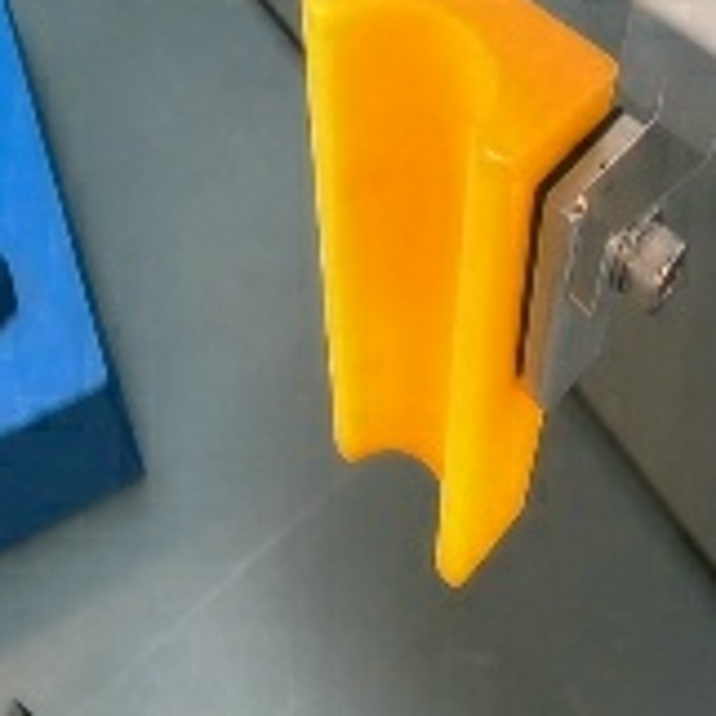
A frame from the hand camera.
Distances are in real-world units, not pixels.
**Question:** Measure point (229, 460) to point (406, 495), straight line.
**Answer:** 7.3 centimeters

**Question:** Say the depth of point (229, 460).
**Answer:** 28.6 centimeters

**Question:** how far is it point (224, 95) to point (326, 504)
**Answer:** 19.5 centimeters

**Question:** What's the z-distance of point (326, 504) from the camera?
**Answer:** 27.6 centimeters

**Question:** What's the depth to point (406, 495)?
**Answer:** 27.7 centimeters

